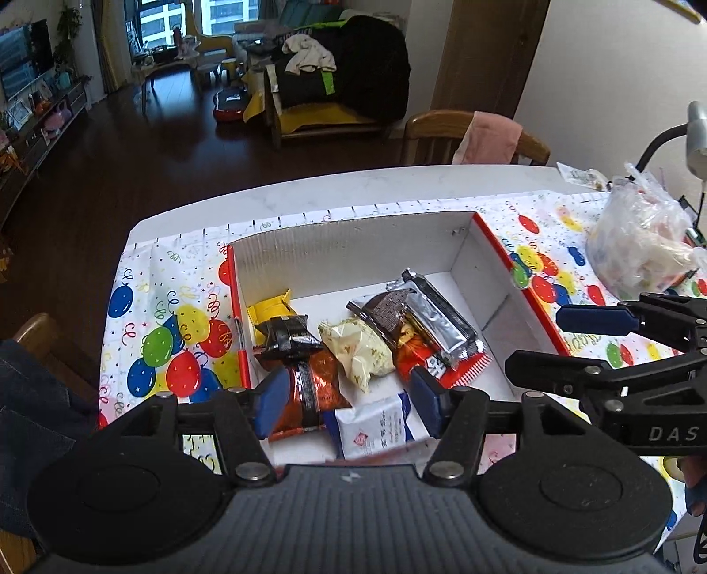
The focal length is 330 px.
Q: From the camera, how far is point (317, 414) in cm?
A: about 27.8 cm
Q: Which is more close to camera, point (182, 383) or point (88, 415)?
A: point (182, 383)
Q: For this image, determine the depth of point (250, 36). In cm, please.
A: about 270.8 cm
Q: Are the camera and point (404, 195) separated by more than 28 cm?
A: yes
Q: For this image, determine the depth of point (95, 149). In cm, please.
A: about 198.2 cm
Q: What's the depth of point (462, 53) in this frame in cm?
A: about 172.5 cm
